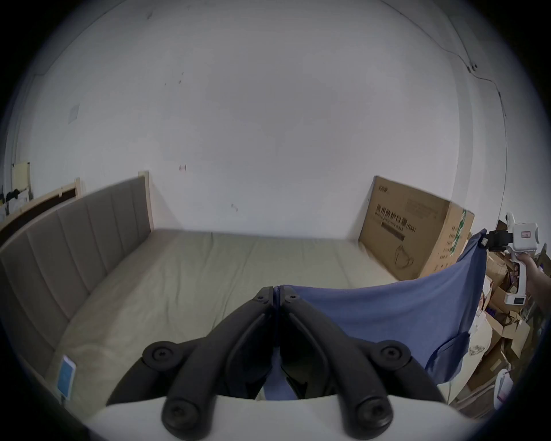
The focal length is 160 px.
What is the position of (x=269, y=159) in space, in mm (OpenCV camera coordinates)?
(-38, -354, 887)

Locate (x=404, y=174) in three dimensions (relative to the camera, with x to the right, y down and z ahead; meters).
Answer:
(1.048, -0.380, 1.019)

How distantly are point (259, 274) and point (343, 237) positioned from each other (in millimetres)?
749

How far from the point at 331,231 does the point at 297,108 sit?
2.739 ft

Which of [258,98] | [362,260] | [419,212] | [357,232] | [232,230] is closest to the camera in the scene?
[419,212]

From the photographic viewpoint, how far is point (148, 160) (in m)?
0.775

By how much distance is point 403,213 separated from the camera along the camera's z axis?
744mm

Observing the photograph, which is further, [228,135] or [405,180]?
[405,180]

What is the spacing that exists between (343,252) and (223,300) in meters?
0.741

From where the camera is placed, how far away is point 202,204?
0.935m

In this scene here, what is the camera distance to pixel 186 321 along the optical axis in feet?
1.331

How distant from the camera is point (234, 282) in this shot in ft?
2.029

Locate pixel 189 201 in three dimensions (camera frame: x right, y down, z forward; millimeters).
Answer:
(-531, -125, 917)

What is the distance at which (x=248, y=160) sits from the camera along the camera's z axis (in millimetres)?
877

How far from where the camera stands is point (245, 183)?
0.923 meters

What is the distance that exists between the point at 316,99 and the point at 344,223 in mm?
850

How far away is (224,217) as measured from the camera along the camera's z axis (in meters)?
0.985

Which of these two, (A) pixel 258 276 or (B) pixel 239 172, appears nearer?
(A) pixel 258 276

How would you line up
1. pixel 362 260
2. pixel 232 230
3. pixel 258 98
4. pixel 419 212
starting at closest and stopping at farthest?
pixel 419 212 < pixel 258 98 < pixel 362 260 < pixel 232 230

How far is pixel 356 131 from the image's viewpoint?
2.841ft

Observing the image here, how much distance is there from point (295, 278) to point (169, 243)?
707 mm

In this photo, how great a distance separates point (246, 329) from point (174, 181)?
3.406ft

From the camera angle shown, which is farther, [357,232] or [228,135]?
[357,232]
